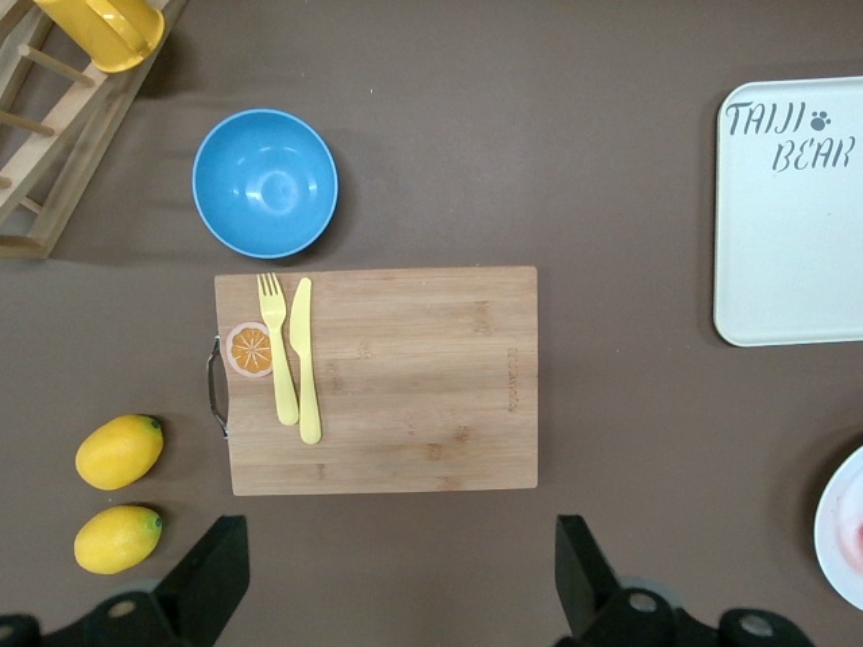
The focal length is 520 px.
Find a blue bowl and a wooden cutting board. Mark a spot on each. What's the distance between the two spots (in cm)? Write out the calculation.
Blue bowl: pixel (264, 181), depth ~ 52.0 cm
Wooden cutting board: pixel (426, 351), depth ~ 54.3 cm
Gap in the image plane ~ 23.5 cm
Depth gap = 54.3 - 52.0 = 2.3 cm
Distance = sqrt(gap in the image plane**2 + depth gap**2) = sqrt(23.5**2 + 2.3**2) = 23.6 cm
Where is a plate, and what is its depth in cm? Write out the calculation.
Pixel: (789, 135)
Opposite edges: (788, 81), (788, 343)
Apparent size = 343 - 81 = 262 px
Real size ~ 26.8 cm
Depth = focal length * real size / apparent size = 520 * 26.8 / 262 = 53.2 cm
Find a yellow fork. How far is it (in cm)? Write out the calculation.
Pixel: (274, 310)
Opposite edges: (268, 274), (292, 425)
Apparent size = sqrt((292 - 268)**2 + (425 - 274)**2) = 153 px
Real size ~ 15.8 cm
Depth = focal length * real size / apparent size = 520 * 15.8 / 153 = 53.7 cm
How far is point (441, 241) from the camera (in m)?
0.542
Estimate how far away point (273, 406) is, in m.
0.550
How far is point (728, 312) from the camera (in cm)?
54.9
